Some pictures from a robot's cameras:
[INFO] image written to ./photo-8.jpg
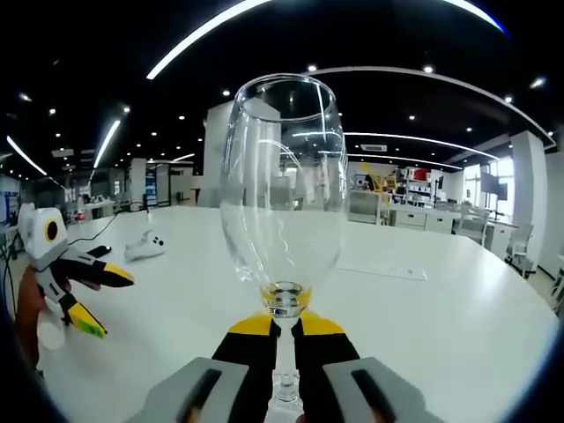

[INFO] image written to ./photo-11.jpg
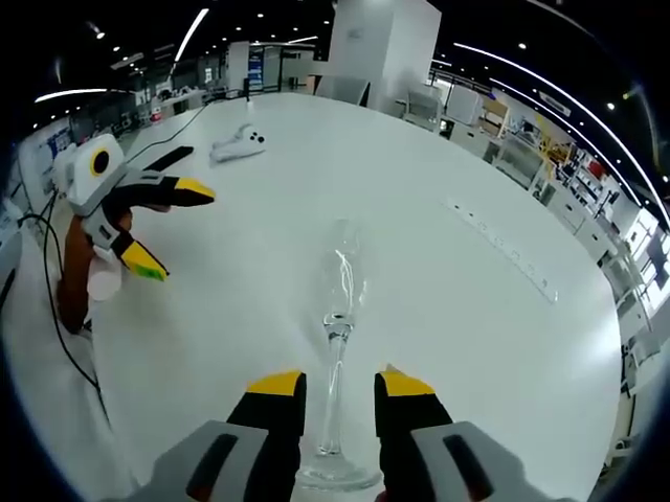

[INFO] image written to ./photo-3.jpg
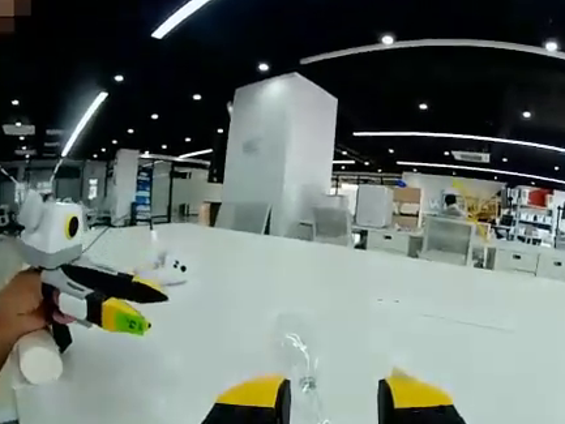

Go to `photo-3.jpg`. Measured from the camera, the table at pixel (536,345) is 0.27 m away.
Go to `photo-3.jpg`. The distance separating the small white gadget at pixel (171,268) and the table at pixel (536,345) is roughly 0.74 m.
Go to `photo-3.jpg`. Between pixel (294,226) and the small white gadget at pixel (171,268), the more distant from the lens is pixel (294,226).
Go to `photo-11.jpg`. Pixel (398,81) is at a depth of 1.88 m.
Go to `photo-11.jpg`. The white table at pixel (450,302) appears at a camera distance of 0.24 m.
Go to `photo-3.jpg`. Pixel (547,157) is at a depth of 3.55 m.
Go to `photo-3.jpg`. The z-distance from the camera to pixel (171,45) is 2.78 m.
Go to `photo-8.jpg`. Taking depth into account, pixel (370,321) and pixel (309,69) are 2.73 m apart.
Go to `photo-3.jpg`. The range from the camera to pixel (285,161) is 2.92 m.
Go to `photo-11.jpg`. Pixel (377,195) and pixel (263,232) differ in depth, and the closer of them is pixel (263,232).
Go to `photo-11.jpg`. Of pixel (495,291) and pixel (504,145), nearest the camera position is pixel (495,291).
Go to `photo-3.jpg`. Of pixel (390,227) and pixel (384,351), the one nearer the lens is pixel (384,351).
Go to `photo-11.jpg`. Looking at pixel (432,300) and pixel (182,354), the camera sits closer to pixel (182,354).
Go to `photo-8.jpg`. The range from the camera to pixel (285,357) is 0.17 m.
